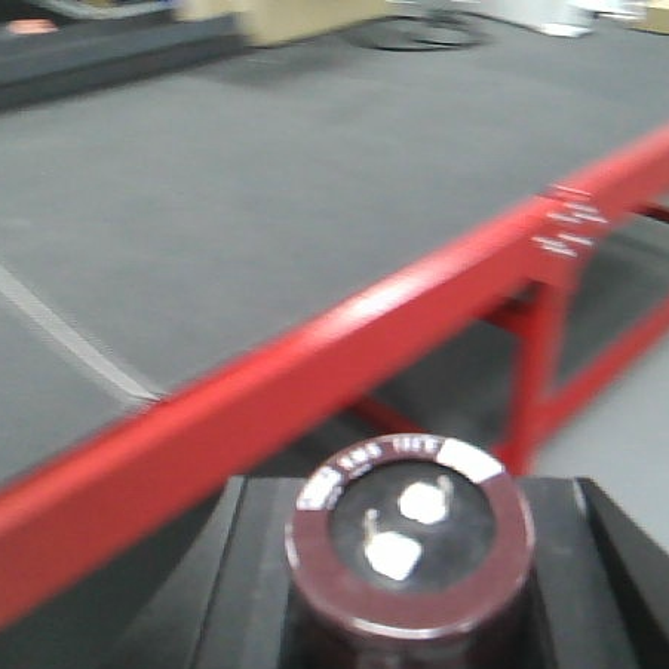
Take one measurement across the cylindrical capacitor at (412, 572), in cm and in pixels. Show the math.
Actual size ≈ 2.8 cm
Endpoints: (292, 572), (528, 572)
Size in pixels = 528 − 292 = 236 px
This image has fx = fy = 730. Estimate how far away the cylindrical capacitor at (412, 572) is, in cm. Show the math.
Distance = focal length × actual size ÷ size in pixels = 730 × 2.8 ÷ 236 = 8.7 cm
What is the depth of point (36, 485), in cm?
50.6
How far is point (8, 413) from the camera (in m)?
0.554
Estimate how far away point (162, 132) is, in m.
1.017
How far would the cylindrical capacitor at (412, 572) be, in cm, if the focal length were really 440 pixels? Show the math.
Distance = focal length × actual size ÷ size in pixels = 440 × 2.8 ÷ 236 = 5.2 cm
